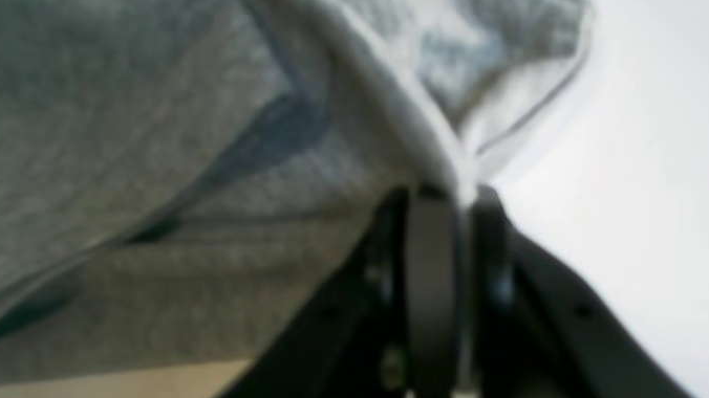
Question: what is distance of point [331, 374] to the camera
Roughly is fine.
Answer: Point [331, 374] sits about 7 centimeters away.

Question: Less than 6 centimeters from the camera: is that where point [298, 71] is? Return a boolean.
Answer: false

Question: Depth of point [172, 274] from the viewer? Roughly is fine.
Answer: Roughly 14 centimeters from the viewpoint.

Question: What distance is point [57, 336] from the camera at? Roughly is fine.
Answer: About 15 centimeters from the camera.

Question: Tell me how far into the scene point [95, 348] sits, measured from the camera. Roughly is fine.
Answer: Roughly 14 centimeters.

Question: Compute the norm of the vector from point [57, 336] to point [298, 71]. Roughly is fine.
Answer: That's roughly 8 centimeters.

